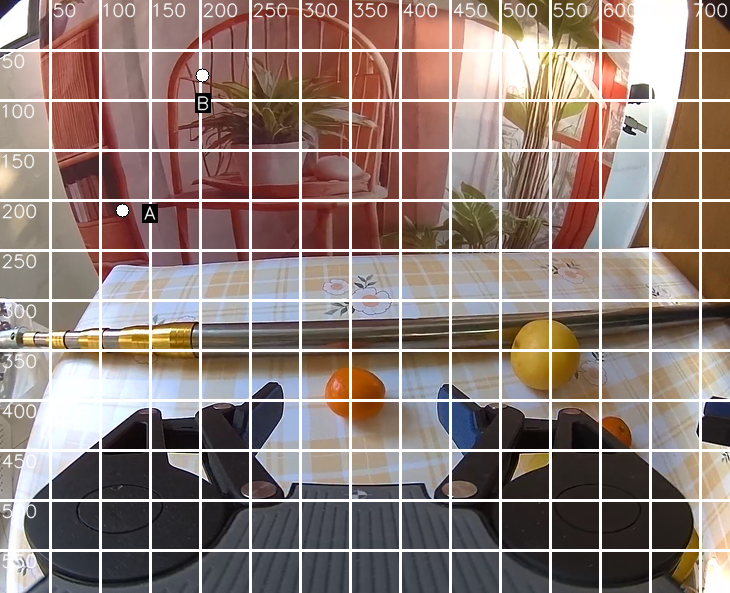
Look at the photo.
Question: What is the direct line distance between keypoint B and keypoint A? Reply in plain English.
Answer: About 33.3 centimeters.

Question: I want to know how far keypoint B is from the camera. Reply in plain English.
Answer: I'd estimate 43.7 centimeters.

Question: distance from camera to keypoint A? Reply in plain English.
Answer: Somewhere near 57.9 centimeters.

